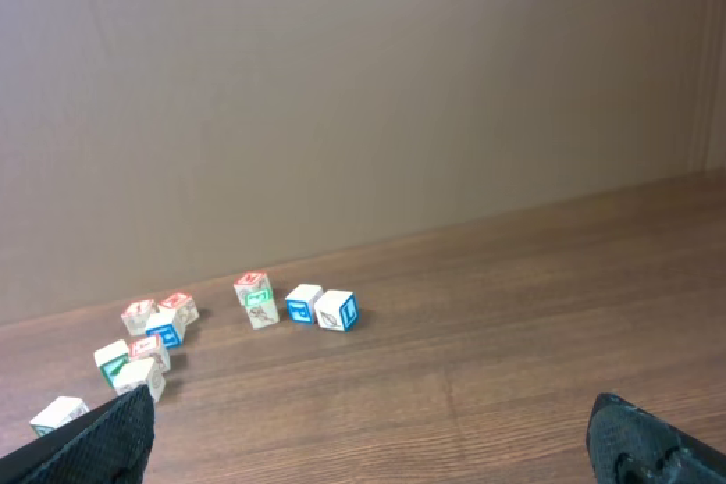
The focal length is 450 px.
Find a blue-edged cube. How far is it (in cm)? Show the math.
Location: (302, 298)
Opposite edges: (296, 321), (308, 284)
Size in the image = √((308 - 296)² + (321 - 284)²) = 39 px
True size ≈ 4.2 cm
Distance from the camera = focal length · true size / size in the image = 450 · 4.2 / 39 = 48.5 cm
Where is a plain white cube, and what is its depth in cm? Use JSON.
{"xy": [67, 408], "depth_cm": 38.4}
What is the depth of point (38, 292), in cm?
63.3
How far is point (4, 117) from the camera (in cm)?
53.4
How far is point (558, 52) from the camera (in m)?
0.554
